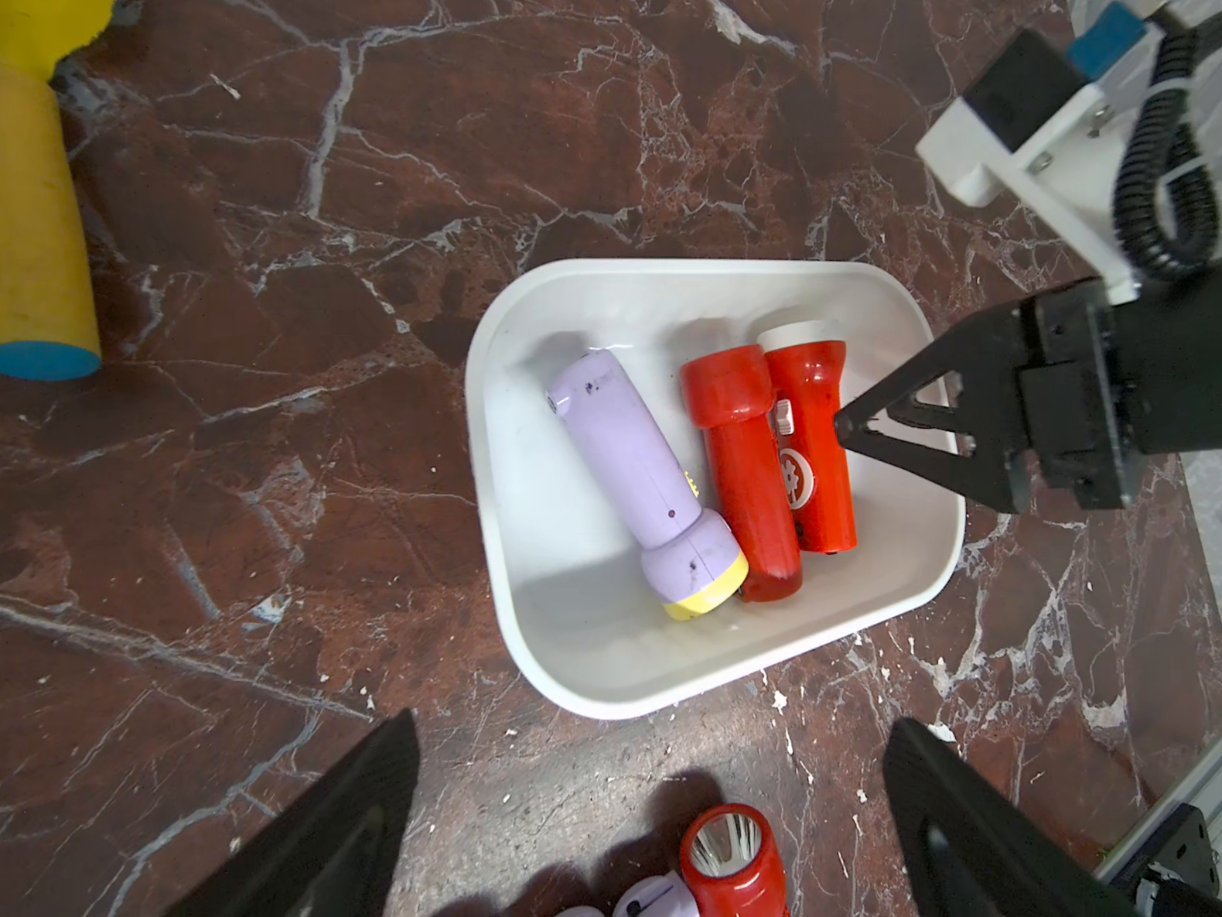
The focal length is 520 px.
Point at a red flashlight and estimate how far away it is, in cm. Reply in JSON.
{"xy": [727, 383], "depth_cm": 25.2}
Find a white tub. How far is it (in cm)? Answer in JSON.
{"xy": [578, 302], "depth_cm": 22.2}
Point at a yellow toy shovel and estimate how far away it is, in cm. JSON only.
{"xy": [36, 299], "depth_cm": 16.2}
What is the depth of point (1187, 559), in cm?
49.5
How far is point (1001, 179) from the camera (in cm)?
18.5
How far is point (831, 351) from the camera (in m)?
0.27
